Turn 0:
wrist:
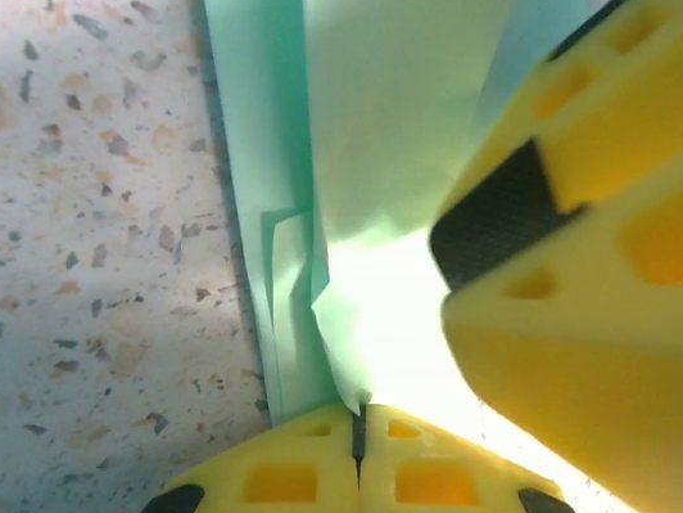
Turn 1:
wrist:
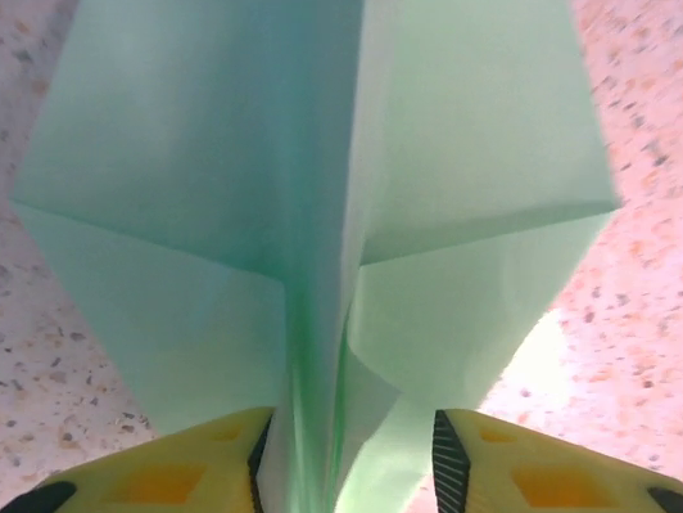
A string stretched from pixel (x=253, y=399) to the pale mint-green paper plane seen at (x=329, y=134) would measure 6.4 centimeters.
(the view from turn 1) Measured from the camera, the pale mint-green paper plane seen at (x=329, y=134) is 11.1 centimeters away.
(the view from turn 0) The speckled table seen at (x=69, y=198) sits 6.5 centimeters from the camera.
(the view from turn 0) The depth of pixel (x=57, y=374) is 6.7 centimeters.
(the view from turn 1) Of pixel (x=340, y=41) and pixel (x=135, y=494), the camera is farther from pixel (x=340, y=41).
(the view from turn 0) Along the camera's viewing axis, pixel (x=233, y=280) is 7.9 centimeters out.
